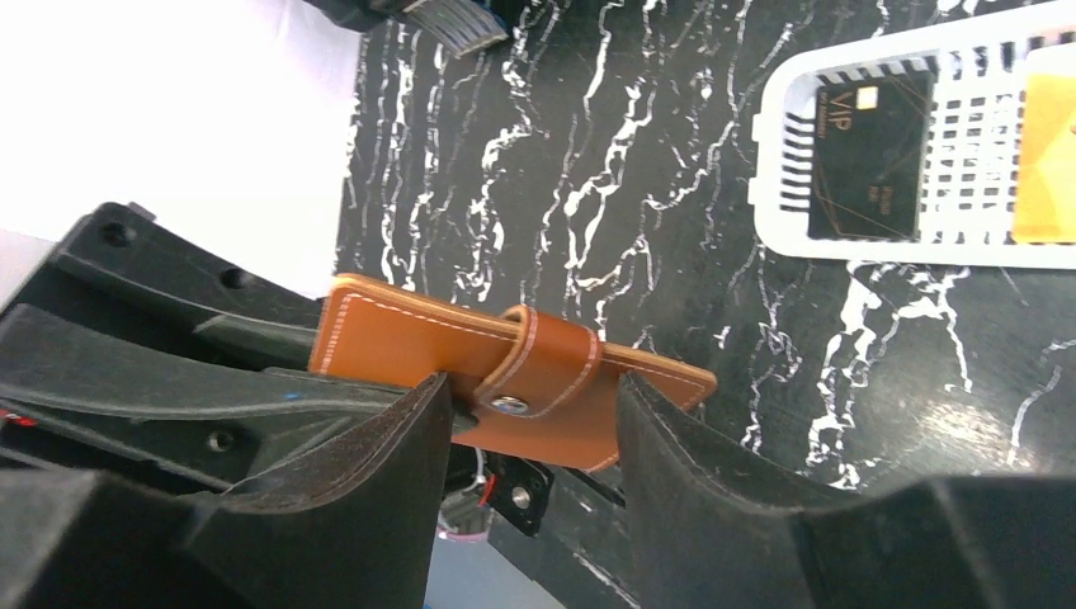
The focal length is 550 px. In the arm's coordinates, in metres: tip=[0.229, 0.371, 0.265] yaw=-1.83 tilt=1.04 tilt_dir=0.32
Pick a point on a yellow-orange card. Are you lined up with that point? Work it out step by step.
Yellow-orange card: pixel (1043, 225)
Spot straight below the gripper: (813, 320)
Error right in the image ≈ 0.103 m
Error up in the image ≈ 0.050 m
Image right, in the arm's axes = (cos(yaw), sin(yaw)) = (cos(-1.83), sin(-1.83)) = (-0.256, -0.967)
Image up, in the arm's axes = (-sin(yaw), cos(yaw)) = (0.967, -0.256)
Move = error right × image right + error up × image up = 0.103 × (-0.256, -0.967) + 0.050 × (0.967, -0.256) = (0.022, -0.112) m
Target = tip + move = (0.229, 0.371) + (0.022, -0.112) = (0.251, 0.259) m
Length of the move = √(0.022² + (-0.112)²) = 0.114 m
Lined up (within 0.02 m)? 0.114 ≥ 0.02, so no
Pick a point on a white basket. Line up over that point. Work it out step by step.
White basket: pixel (973, 50)
Spot straight below the gripper: (813, 320)
Error right in the image ≈ 0.076 m
Error up in the image ≈ 0.132 m
Image right, in the arm's axes = (cos(yaw), sin(yaw)) = (cos(-1.83), sin(-1.83)) = (-0.256, -0.967)
Image up, in the arm's axes = (-sin(yaw), cos(yaw)) = (0.967, -0.256)
Move = error right × image right + error up × image up = 0.076 × (-0.256, -0.967) + 0.132 × (0.967, -0.256) = (0.108, -0.107) m
Target = tip + move = (0.229, 0.371) + (0.108, -0.107) = (0.337, 0.264) m
Length of the move = √(0.108² + (-0.107)²) = 0.152 m
Lined up before moving (within 0.02 m)? 0.152 ≥ 0.02, so no
